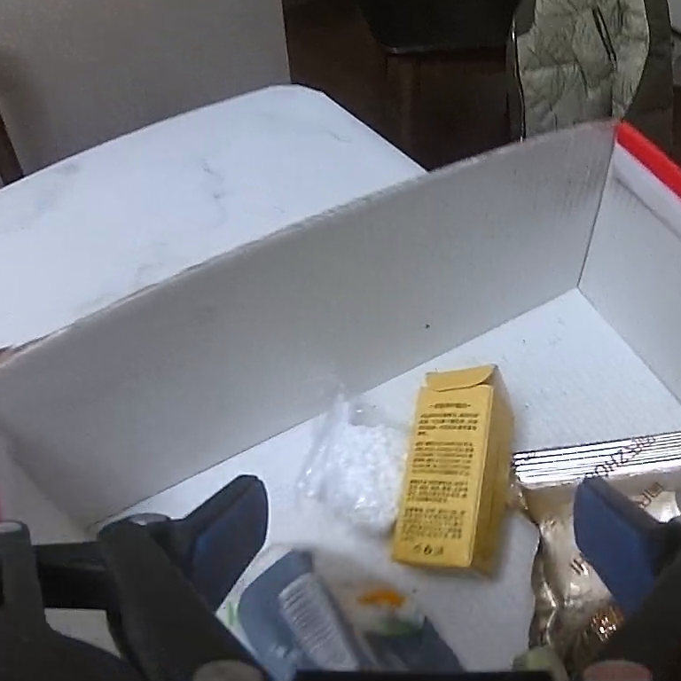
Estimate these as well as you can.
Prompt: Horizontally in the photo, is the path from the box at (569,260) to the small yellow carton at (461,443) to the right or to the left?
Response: left

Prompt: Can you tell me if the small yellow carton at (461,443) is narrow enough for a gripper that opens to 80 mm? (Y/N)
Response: Y

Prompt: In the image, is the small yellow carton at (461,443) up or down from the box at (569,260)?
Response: down

